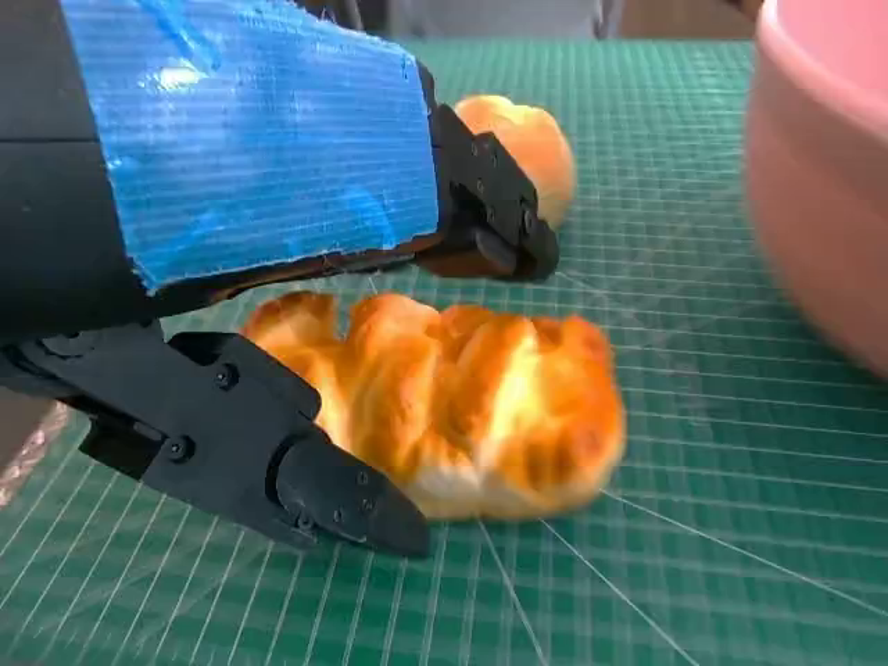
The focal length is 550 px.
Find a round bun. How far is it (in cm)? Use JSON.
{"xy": [536, 138], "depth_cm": 21.7}
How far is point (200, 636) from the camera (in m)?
0.136
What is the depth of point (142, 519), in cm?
15.9
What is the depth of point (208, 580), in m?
0.146
